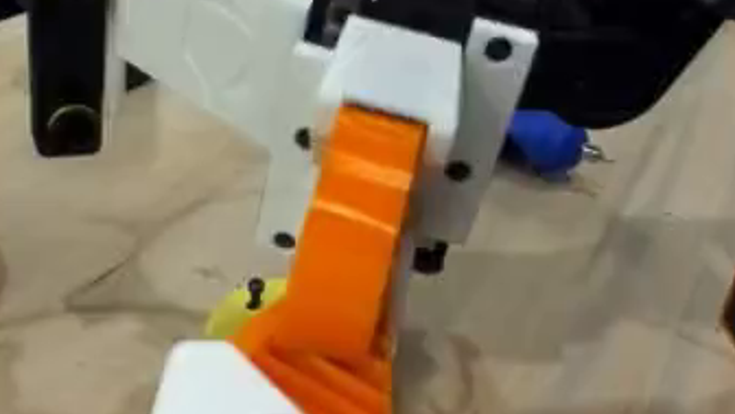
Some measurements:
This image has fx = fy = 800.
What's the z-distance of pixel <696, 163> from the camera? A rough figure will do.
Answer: Roughly 0.62 metres
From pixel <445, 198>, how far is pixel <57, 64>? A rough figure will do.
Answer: Roughly 0.16 metres
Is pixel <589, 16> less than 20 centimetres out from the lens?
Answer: No
